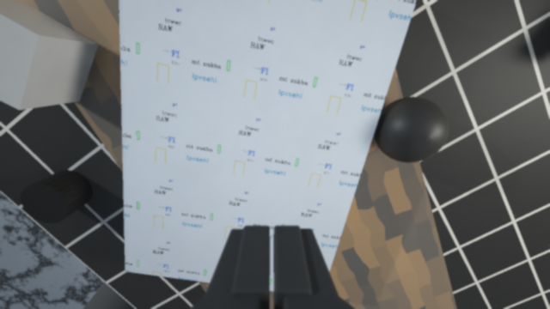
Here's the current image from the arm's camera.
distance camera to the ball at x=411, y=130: 13.9 cm
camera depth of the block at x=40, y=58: 12.8 cm
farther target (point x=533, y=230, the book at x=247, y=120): Point x=533, y=230
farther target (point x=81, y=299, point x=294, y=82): Point x=81, y=299
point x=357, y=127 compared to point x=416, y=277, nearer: Point x=357, y=127
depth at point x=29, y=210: 17.3 cm
